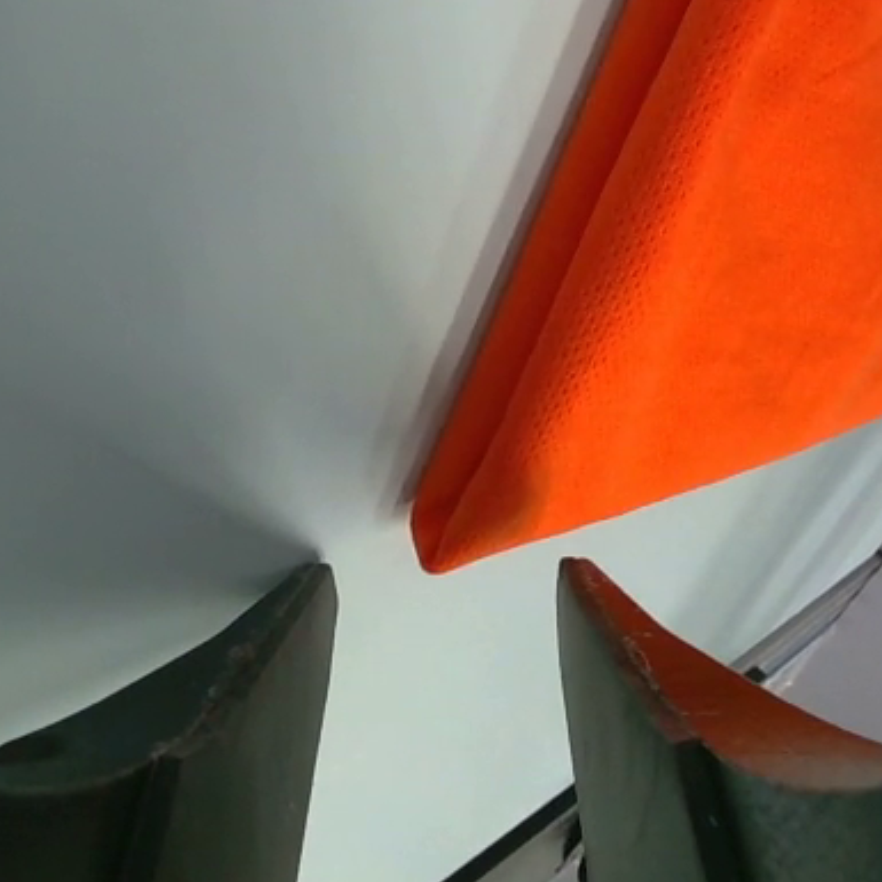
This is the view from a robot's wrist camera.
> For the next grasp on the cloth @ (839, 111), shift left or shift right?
Confirmed: right.
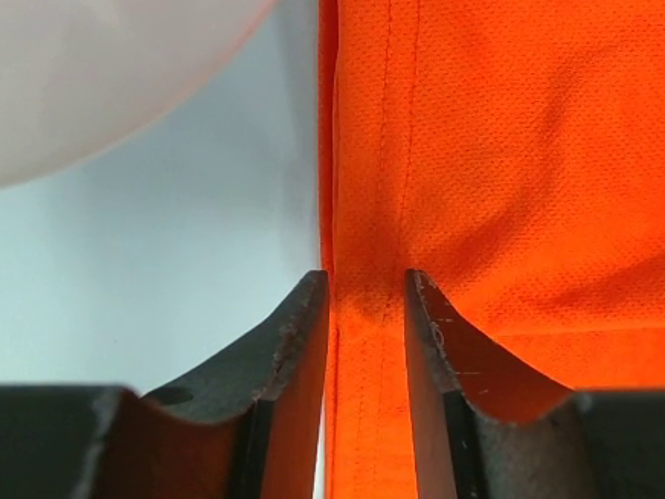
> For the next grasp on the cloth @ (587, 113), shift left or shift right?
Confirmed: right.
